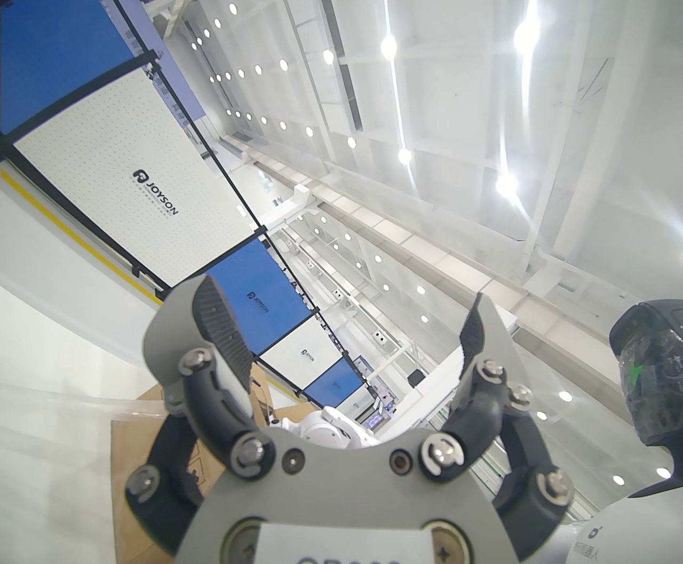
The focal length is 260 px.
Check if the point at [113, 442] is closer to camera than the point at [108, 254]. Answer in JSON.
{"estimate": true}
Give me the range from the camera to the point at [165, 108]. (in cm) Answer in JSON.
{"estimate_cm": 170}
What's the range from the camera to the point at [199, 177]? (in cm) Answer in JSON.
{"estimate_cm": 203}
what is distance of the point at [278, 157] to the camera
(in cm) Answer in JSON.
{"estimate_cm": 936}
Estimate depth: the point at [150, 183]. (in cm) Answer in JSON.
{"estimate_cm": 187}
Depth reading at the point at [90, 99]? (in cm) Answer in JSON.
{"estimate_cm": 145}
